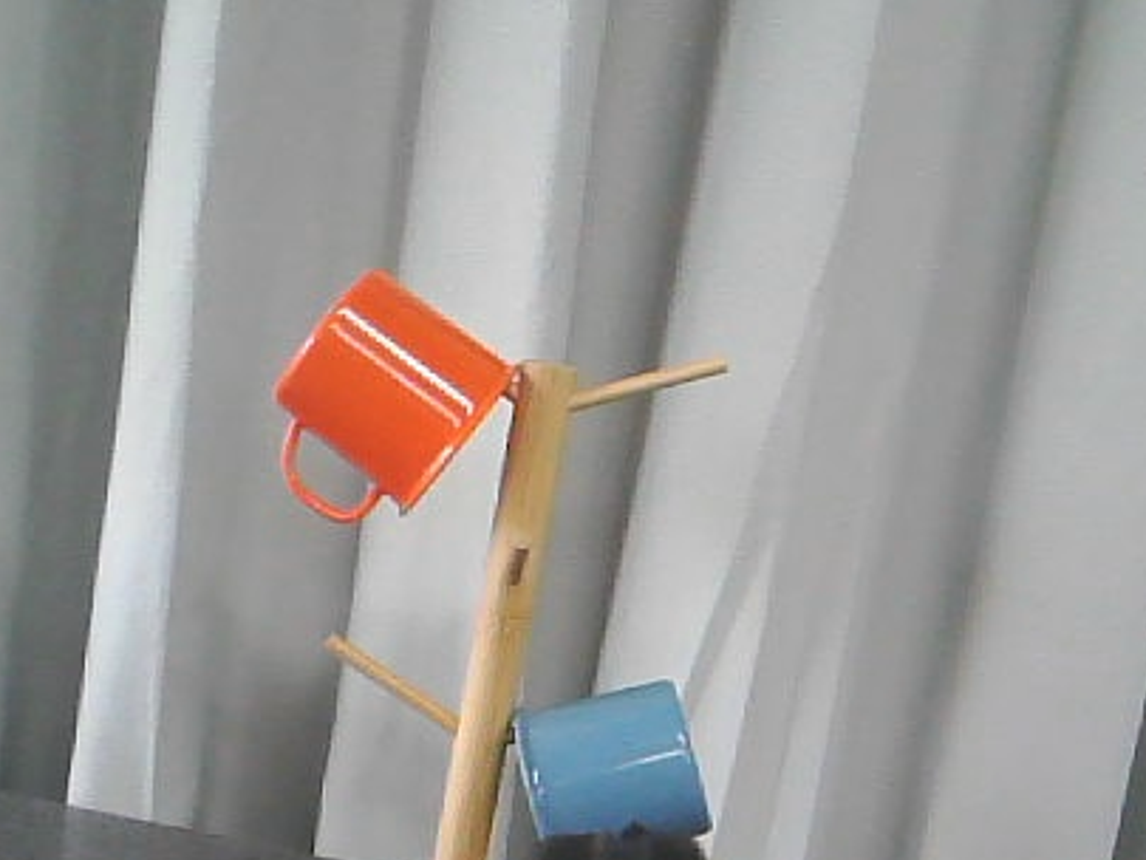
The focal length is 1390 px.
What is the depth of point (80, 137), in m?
0.705
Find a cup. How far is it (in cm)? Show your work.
Location: (386, 383)
Opposite edges: (297, 353), (445, 461)
Size in pixels = √((445 - 297)² + (461 - 353)²) = 183 px
Real size ≈ 6.8 cm
Depth = focal length × real size / size in pixels = 1390 × 6.8 / 183 = 51.7 cm
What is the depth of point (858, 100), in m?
0.629
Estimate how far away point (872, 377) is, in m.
0.666
